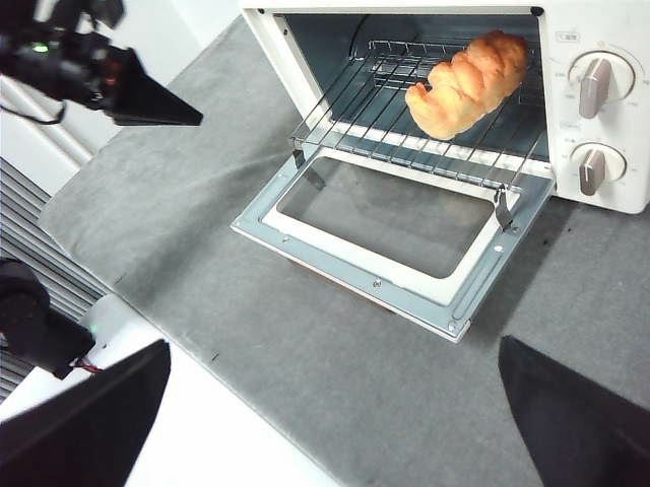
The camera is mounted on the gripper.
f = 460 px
If the camera were level and pointing due south, would the bread located at <470, 85> be toward the east or west?
west
In a coordinate system for this image where y increases upward, would the bread located at <470, 85> get a higher y value than the oven located at <407, 217>?
yes
If a horizontal line swept up the image from its bottom edge, which would it touch first, the bread located at <470, 85> or the oven located at <407, 217>?
the oven
